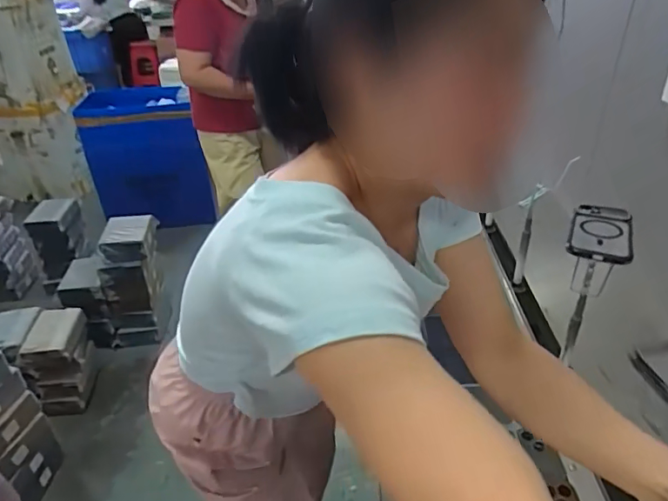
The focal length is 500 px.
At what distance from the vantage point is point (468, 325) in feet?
1.932

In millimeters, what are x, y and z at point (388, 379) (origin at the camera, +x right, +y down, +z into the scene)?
(35, 82, 313)

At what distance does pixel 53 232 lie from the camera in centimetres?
242.3

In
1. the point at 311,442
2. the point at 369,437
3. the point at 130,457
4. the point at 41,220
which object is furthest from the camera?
the point at 41,220

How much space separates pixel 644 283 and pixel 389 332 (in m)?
0.766

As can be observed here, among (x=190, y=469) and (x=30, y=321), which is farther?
(x=30, y=321)

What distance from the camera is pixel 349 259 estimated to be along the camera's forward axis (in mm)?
361

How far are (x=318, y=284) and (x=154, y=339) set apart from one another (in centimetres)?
202.5

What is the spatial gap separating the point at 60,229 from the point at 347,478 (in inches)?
70.16

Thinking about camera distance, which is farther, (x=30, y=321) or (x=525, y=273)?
(x=30, y=321)

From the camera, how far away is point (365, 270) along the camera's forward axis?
1.158ft

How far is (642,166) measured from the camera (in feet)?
2.914

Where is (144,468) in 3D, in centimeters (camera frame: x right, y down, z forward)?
(-62.5, 72.2, 165.2)

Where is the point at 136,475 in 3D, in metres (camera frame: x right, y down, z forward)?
(-0.650, 0.741, 1.643)

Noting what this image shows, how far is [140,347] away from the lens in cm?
219.0

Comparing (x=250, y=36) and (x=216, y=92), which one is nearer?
(x=250, y=36)

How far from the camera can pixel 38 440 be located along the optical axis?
5.063ft

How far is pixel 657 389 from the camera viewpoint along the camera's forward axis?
43.2 centimetres

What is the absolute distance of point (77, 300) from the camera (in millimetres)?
2049

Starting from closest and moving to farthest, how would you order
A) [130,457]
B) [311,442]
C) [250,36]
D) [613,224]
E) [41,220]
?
[250,36] → [613,224] → [311,442] → [130,457] → [41,220]

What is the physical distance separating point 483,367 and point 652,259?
518 millimetres

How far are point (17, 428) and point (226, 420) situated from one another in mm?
1182

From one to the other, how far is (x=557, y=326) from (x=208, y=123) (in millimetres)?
1607
